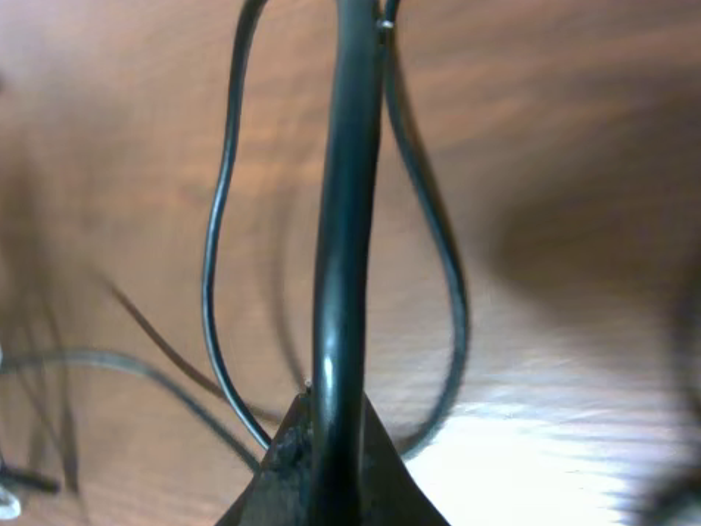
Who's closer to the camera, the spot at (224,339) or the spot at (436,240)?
spot at (436,240)
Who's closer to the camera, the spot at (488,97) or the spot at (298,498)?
spot at (298,498)
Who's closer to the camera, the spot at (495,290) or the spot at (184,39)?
spot at (495,290)
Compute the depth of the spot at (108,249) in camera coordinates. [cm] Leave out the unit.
25.8
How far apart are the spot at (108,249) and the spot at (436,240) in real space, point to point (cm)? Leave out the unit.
18.6
